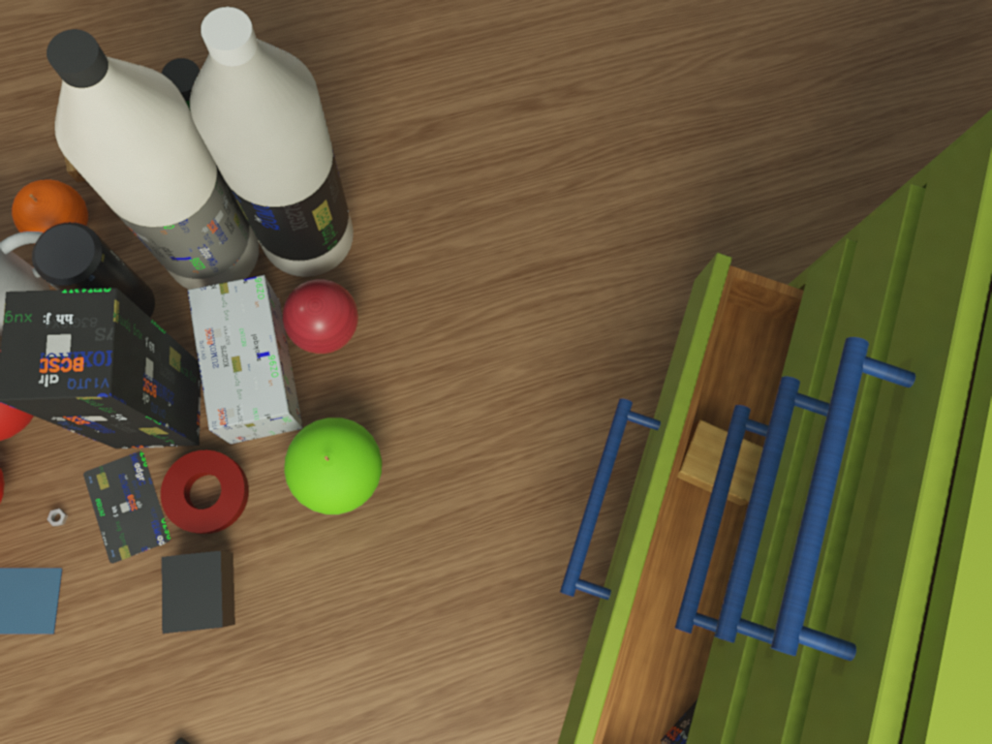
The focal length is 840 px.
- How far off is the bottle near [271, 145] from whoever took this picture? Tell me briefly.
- Looks like 22.6 in.
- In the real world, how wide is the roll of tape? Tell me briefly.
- The roll of tape: about 2.9 in.
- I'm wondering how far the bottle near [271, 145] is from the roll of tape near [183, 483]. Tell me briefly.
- It comes to 12.5 in.
